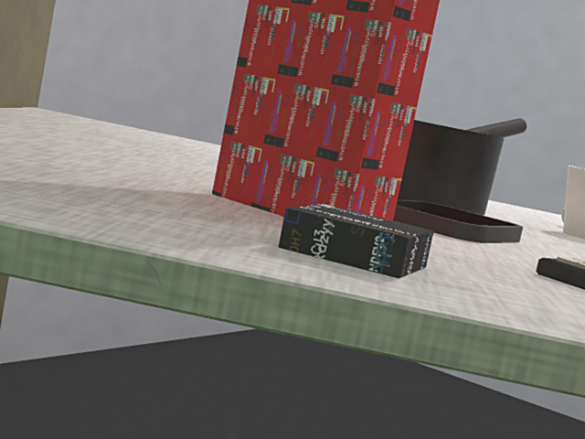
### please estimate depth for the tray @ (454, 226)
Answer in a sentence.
The estimated depth of the tray @ (454, 226) from the camera is 37.1 inches.

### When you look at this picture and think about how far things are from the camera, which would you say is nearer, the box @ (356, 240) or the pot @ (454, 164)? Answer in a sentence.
Of the box @ (356, 240) and the pot @ (454, 164), the lower depth value goes to the box.

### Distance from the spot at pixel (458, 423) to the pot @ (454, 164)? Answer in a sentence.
The actual distance between the pot @ (454, 164) and the spot at pixel (458, 423) is close to 105.2 inches.

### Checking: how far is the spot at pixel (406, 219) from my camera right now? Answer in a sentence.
Along the camera's viewing axis, the spot at pixel (406, 219) is 38.2 inches out.

